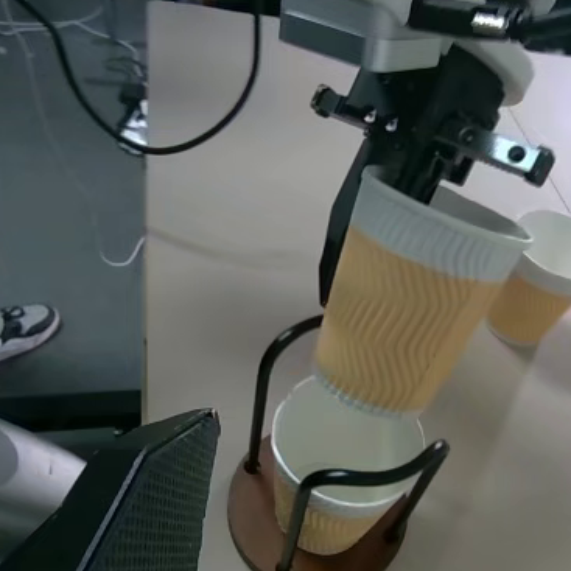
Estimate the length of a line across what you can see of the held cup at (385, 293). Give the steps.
Physical size: about 6.1 cm
Edges: (333, 278), (481, 321)
Size in the image = sqrt((481 - 333)^2 + (321 - 278)^2) = 154 px
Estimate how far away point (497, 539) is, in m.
0.378
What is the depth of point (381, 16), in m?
0.171
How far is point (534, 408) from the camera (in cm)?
44.7
